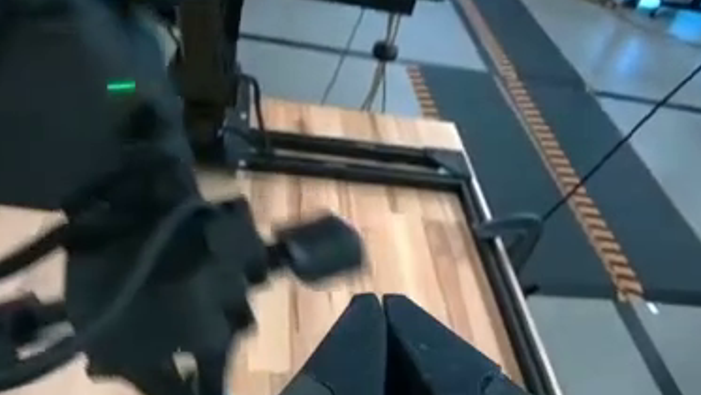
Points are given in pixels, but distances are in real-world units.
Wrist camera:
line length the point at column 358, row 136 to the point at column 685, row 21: 4.7 m
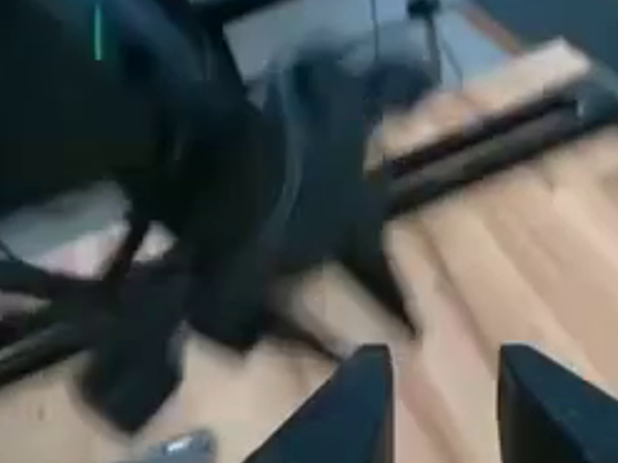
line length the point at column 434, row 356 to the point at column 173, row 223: 0.4 m
